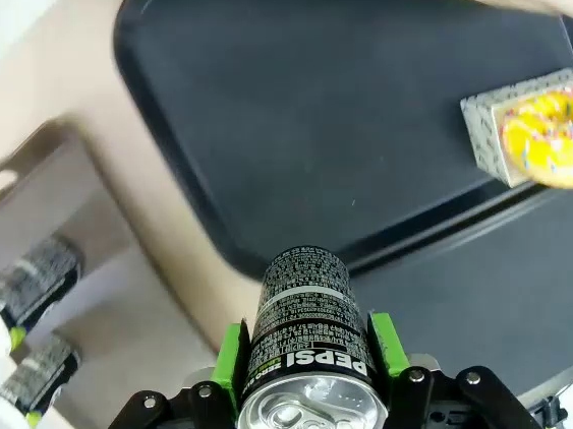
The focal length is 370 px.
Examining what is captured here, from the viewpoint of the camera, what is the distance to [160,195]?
10.96 inches

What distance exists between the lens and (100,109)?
0.26 meters

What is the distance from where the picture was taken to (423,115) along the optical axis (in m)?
0.24

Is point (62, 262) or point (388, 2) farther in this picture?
point (62, 262)

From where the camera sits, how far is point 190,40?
0.777 feet

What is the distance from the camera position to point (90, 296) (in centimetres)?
31.6

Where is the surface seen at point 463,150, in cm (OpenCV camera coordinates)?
(13.1, -4.9, 24.9)

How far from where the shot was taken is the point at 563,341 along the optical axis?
0.997 ft

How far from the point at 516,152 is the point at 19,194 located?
0.40 m

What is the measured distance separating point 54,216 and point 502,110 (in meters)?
0.36

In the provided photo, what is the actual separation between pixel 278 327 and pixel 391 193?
17.3 cm

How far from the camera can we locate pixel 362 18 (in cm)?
22.4

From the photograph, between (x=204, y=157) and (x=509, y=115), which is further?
(x=204, y=157)

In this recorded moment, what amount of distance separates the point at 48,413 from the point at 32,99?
1.457 ft

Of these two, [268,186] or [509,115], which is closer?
[509,115]

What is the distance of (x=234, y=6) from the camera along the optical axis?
0.745 ft

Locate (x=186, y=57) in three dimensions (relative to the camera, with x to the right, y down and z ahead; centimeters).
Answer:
(-7.1, -11.3, 24.1)

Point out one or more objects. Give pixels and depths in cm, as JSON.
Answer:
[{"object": "Pepsi can", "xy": [306, 329], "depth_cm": 11.6}]
